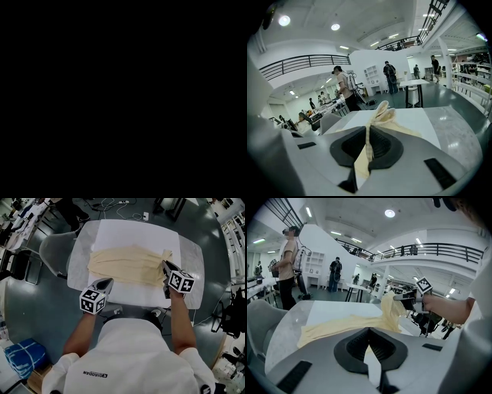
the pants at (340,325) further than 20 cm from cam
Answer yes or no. yes
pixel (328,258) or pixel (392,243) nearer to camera pixel (328,258)
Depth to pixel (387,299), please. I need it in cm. 33.1
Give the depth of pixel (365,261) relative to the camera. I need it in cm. 539.6
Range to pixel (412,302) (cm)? 27.0
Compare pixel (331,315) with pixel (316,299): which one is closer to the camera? pixel (331,315)
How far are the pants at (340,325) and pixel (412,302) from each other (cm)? 42.6
